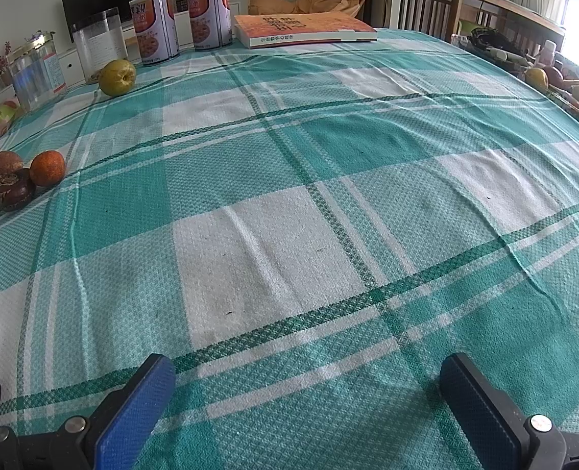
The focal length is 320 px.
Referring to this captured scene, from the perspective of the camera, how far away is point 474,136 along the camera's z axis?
0.219 metres

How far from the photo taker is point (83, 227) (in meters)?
0.165

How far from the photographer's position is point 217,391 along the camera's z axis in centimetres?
10.1

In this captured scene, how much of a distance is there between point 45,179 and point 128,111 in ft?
0.402

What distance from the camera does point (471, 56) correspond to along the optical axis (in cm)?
42.3

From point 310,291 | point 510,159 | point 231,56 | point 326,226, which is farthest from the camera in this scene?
point 231,56

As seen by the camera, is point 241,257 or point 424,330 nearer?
point 424,330

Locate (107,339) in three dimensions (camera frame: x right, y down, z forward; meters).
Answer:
(-0.080, 0.043, 0.115)

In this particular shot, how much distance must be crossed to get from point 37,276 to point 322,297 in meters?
0.163

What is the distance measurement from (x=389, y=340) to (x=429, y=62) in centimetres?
41.1

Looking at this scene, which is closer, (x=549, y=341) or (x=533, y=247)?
(x=549, y=341)

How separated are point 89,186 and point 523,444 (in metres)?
0.262

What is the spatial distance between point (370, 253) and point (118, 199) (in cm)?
15.5

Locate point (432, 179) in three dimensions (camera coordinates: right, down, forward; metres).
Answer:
(0.088, -0.036, 0.179)

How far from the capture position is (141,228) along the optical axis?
0.522 ft

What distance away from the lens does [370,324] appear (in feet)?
0.385

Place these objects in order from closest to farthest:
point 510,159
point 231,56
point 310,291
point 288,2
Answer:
point 310,291 < point 510,159 < point 231,56 < point 288,2

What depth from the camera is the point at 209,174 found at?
0.189 metres

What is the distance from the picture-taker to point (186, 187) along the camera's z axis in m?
0.182

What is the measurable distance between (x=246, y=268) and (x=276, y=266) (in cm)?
1.4

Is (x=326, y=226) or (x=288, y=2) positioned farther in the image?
(x=288, y=2)

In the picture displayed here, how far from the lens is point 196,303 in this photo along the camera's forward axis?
0.127m

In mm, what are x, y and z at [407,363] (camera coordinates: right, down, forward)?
(44, 48, 105)
